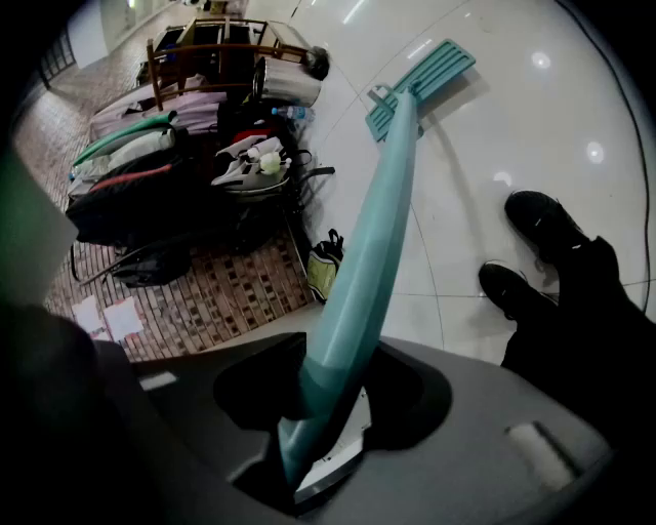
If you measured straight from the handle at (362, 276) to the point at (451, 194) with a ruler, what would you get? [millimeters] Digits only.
418
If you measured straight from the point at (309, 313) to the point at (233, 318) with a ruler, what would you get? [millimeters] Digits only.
436
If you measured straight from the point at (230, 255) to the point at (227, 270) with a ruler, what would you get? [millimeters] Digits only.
84
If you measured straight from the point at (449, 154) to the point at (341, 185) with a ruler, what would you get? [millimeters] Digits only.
434
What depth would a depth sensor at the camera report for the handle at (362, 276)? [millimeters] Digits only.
86
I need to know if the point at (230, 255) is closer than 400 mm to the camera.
No
